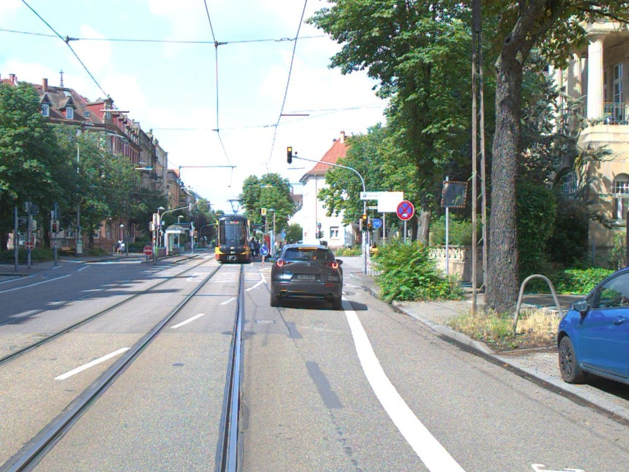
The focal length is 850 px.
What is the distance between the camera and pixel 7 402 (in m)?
8.03

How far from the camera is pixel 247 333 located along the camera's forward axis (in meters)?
14.8

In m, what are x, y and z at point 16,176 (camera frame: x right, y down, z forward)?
(-23.08, -4.41, 64.70)

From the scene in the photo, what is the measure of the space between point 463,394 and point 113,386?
12.5 feet

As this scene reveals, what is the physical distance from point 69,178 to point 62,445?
68291 mm

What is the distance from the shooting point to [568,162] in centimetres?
3425

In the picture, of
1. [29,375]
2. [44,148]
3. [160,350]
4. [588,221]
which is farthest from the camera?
[44,148]

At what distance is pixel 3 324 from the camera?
638 inches

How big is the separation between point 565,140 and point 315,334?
62.9 feet

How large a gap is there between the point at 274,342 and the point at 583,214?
20.4m

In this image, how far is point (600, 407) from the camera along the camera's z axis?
9227 millimetres

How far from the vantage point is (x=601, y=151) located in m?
30.6

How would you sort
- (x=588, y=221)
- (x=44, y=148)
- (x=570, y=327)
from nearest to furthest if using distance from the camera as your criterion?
(x=570, y=327), (x=588, y=221), (x=44, y=148)

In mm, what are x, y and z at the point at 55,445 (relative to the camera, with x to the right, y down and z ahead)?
(-2013, 1556, 6489)

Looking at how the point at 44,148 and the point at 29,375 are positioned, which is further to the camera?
the point at 44,148

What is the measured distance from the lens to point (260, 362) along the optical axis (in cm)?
1115

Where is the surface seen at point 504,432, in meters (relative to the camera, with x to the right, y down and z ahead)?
(1.64, 1.63, 7.45)

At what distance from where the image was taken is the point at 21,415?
7482 millimetres

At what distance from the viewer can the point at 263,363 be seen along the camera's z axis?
11.1 m

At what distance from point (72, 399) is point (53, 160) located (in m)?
61.6

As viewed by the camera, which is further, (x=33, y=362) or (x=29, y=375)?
(x=33, y=362)

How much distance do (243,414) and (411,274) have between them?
692 inches

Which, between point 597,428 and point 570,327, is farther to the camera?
point 570,327
